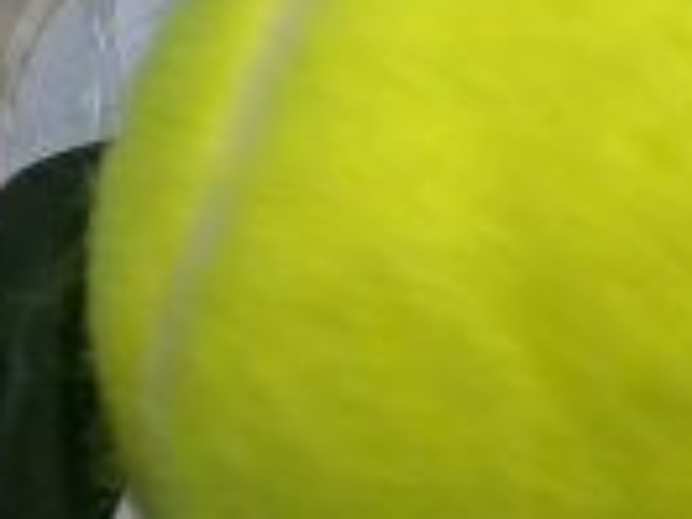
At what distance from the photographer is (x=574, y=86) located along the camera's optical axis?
2.39 inches

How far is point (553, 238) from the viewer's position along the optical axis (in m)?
0.060

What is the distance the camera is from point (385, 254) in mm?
61

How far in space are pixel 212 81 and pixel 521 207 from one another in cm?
2.0

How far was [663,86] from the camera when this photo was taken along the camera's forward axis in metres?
0.060

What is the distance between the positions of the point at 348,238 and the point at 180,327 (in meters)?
0.013

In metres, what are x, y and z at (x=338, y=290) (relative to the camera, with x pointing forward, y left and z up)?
(0.062, 0.000, -0.002)

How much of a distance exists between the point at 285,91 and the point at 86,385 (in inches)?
1.12

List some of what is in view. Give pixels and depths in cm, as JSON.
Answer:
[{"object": "tennis ball", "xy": [568, 275], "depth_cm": 6.0}]

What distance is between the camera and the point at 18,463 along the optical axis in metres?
0.073

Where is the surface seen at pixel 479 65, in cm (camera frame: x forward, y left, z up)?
(6.2, -0.7, 1.1)

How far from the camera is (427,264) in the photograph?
2.39 inches

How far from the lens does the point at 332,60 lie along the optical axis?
64 millimetres

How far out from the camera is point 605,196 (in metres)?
0.059
